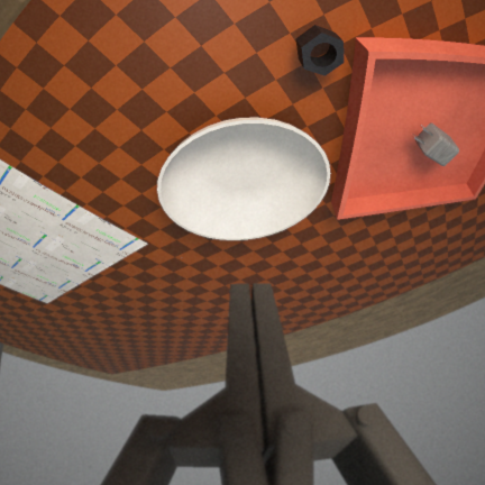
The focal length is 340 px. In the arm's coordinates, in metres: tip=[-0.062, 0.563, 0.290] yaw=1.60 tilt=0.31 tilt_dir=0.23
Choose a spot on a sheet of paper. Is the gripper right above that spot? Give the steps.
Sheet of paper: at (35, 237)
Spot straight below the gripper: (211, 31)
Offset right in the image ≈ -0.233 m
Offset up in the image ≈ -0.242 m
Image right, in the arm's axes = (cos(yaw), sin(yaw)) = (cos(1.60), sin(1.60)) = (-0.029, 1.000)
Image up, in the arm's axes = (-sin(yaw), cos(yaw)) = (-1.000, -0.029)
Move = offset right × image right + offset up × image up = -0.233 × (-0.029, 1.000) + (-0.242) × (-1.000, -0.029) = (0.249, -0.226) m
Goal = tip + move = (-0.062, 0.563) + (0.249, -0.226) = (0.187, 0.337) m
Length of the move = √(0.249² + (-0.226)²) = 0.336 m
Lined up (within 0.02 m)? 0.336 ≥ 0.02, so no
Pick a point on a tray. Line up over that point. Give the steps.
Tray: at (426, 99)
Spot straight below the gripper: (211, 31)
Offset right in the image ≈ 0.201 m
Offset up in the image ≈ -0.047 m
Image right, in the arm's axes = (cos(yaw), sin(yaw)) = (cos(1.60), sin(1.60)) = (-0.029, 1.000)
Image up, in the arm's axes = (-sin(yaw), cos(yaw)) = (-1.000, -0.029)
Move = offset right × image right + offset up × image up = 0.201 × (-0.029, 1.000) + (-0.047) × (-1.000, -0.029) = (0.041, 0.202) m
Goal = tip + move = (-0.062, 0.563) + (0.041, 0.202) = (-0.021, 0.765) m
Length of the move = √(0.041² + 0.202²) = 0.206 m
Lined up already (within 0.02 m)? 0.206 ≥ 0.02, so no
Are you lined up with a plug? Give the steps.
Plug: at (436, 144)
Spot straight below the gripper: (211, 31)
Offset right in the image ≈ 0.215 m
Offset up in the image ≈ -0.080 m
Image right, in the arm's axes = (cos(yaw), sin(yaw)) = (cos(1.60), sin(1.60)) = (-0.029, 1.000)
Image up, in the arm's axes = (-sin(yaw), cos(yaw)) = (-1.000, -0.029)
Move = offset right × image right + offset up × image up = 0.215 × (-0.029, 1.000) + (-0.080) × (-1.000, -0.029) = (0.074, 0.217) m
Goal = tip + move = (-0.062, 0.563) + (0.074, 0.217) = (0.012, 0.780) m
Length of the move = √(0.074² + 0.217²) = 0.229 m
Lined up (within 0.02 m)? 0.229 ≥ 0.02, so no
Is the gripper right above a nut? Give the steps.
Nut: at (325, 60)
Spot straight below the gripper: (211, 31)
Offset right in the image ≈ 0.087 m
Offset up in the image ≈ -0.018 m
Image right, in the arm's axes = (cos(yaw), sin(yaw)) = (cos(1.60), sin(1.60)) = (-0.029, 1.000)
Image up, in the arm's axes = (-sin(yaw), cos(yaw)) = (-1.000, -0.029)
Move = offset right × image right + offset up × image up = 0.087 × (-0.029, 1.000) + (-0.018) × (-1.000, -0.029) = (0.015, 0.088) m
Goal = tip + move = (-0.062, 0.563) + (0.015, 0.088) = (-0.047, 0.651) m
Length of the move = √(0.015² + 0.088²) = 0.089 m
Lined up (within 0.02 m)? 0.089 ≥ 0.02, so no
